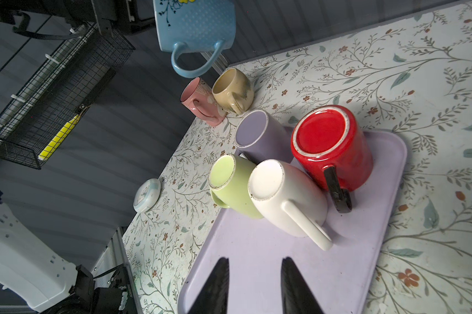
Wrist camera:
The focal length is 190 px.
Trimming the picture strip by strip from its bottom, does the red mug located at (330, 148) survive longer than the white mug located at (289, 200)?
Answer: yes
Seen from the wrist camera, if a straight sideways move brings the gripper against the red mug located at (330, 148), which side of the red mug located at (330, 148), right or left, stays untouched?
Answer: right
